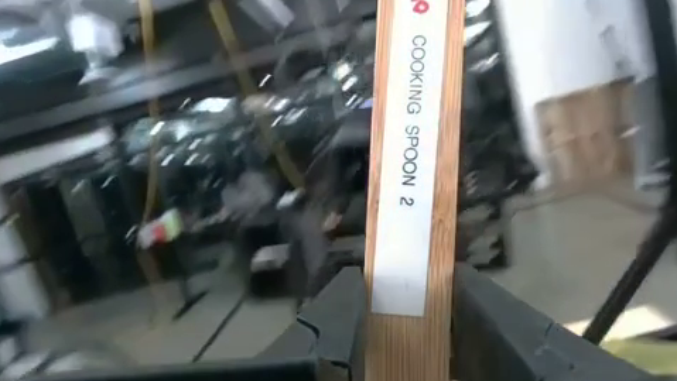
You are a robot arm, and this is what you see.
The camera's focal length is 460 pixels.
Input: Please identify which of the spot at pixel (195, 147) and the spot at pixel (372, 265) is nearest the camera.
a. the spot at pixel (372, 265) b. the spot at pixel (195, 147)
Output: a. the spot at pixel (372, 265)
Input: I'd like the distance from the camera to the spot at pixel (57, 155).
a. 2.3 m b. 4.6 m c. 0.6 m d. 1.2 m
Output: b. 4.6 m
Input: In this picture, how far from the camera is the spot at pixel (300, 112)?
a. 9.4 m b. 6.4 m c. 4.4 m d. 3.0 m
Output: c. 4.4 m
